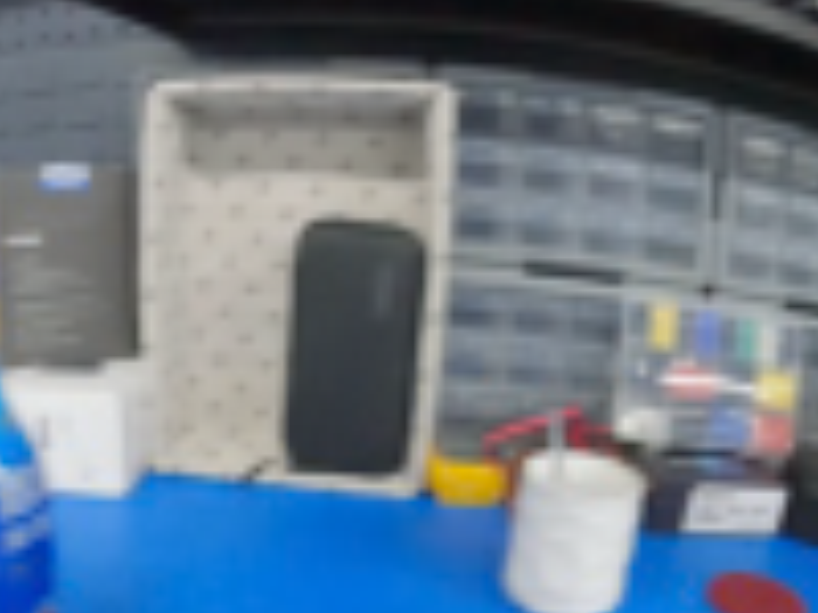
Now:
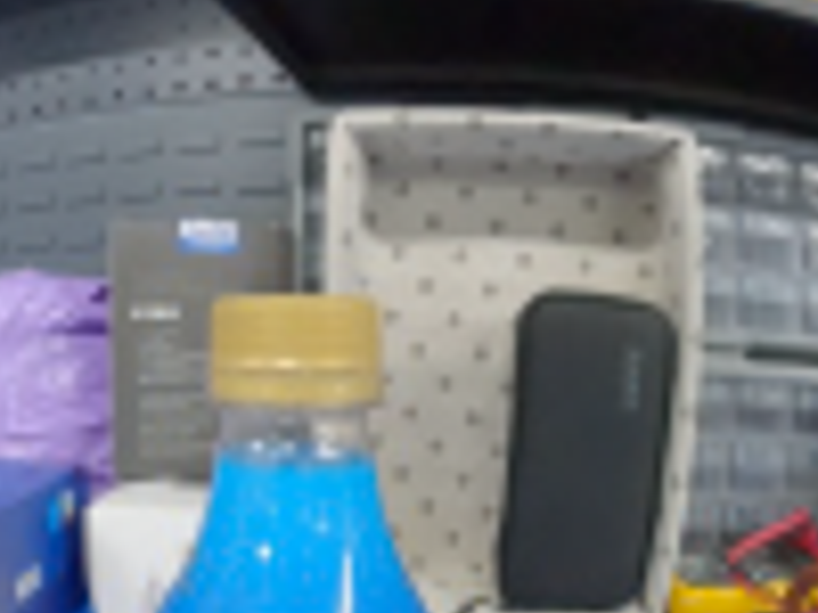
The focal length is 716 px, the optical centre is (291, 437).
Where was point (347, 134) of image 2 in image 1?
[160, 100]
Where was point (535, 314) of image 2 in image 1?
[308, 238]
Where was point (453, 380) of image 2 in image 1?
[258, 286]
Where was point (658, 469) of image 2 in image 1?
[411, 364]
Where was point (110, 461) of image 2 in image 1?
out of view
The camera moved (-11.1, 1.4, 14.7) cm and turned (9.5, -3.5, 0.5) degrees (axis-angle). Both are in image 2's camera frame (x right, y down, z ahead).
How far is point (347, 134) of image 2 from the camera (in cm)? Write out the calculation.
In image 1: (160, 100)
Lens distortion: too large to triangulate
Estimated depth ~ 44.7 cm
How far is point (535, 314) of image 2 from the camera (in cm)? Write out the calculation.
In image 1: (308, 238)
Lens distortion: too large to triangulate
Estimated depth ~ 43.6 cm
